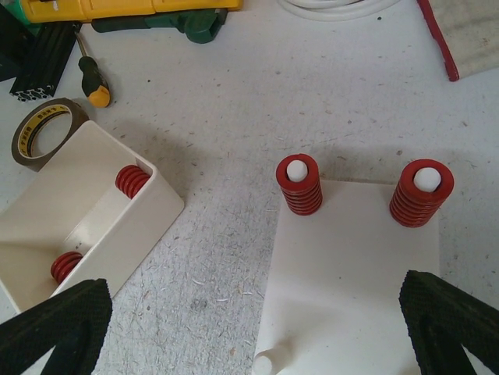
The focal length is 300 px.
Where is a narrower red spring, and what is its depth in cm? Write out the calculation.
Pixel: (299, 185)
Edge pixels: (280, 188), (320, 182)
Apparent size = sqrt((320 - 280)^2 + (188 - 182)^2) = 40 px
Real size: about 2.7 cm
Depth = focal length * real size / apparent size = 300 * 2.7 / 40 = 20.2 cm
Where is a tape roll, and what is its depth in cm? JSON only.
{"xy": [43, 137], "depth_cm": 39.8}
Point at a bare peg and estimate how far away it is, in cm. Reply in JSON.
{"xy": [265, 363], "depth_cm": 16.1}
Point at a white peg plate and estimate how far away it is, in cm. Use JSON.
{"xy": [351, 266], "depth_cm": 23.3}
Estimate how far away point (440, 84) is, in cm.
28.2
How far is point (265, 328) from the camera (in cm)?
22.4
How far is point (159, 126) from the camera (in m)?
0.354
